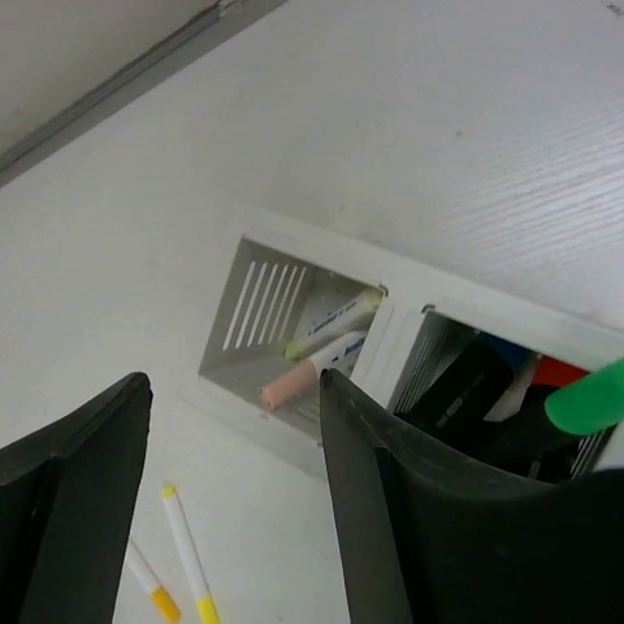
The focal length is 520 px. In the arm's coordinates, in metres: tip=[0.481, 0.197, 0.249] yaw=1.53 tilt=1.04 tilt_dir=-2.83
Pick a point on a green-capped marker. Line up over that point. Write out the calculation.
Green-capped marker: at (623, 389)
Where the gripper would land: (413, 361)
Error right in the image ≈ 0.098 m
Error up in the image ≈ -0.004 m
Image right, in the arm's axes = (cos(yaw), sin(yaw)) = (cos(1.53), sin(1.53)) = (0.041, 0.999)
Image up, in the arm's axes = (-sin(yaw), cos(yaw)) = (-0.999, 0.041)
Move = error right × image right + error up × image up = 0.098 × (0.041, 0.999) + (-0.004) × (-0.999, 0.041) = (0.008, 0.098) m
New position = tip + move = (0.481, 0.197) + (0.008, 0.098) = (0.489, 0.295) m
Distance to move = √(0.008² + 0.098²) = 0.098 m
Already lined up (within 0.02 m)? 0.098 ≥ 0.02, so no
